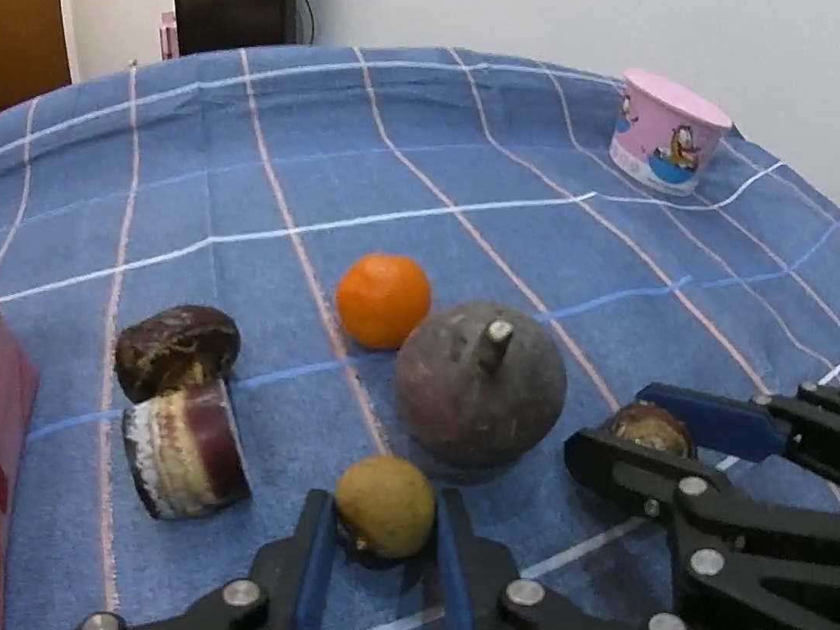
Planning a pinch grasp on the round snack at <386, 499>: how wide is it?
24 mm
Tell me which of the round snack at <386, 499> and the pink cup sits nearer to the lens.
the round snack
